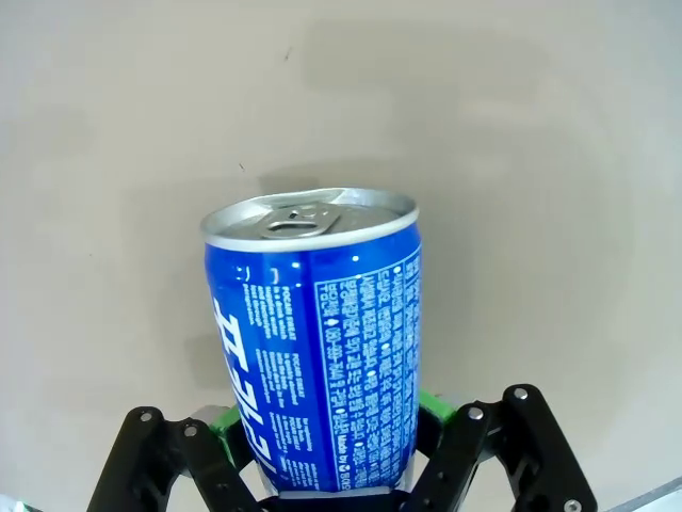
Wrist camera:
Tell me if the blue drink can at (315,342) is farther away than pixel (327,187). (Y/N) N.
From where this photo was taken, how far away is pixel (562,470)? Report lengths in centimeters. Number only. 7.3
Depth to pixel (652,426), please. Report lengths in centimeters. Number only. 18.5
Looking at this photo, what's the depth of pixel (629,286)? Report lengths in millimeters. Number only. 141
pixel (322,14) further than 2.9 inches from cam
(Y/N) Y.
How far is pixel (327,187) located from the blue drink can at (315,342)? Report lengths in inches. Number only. 2.5
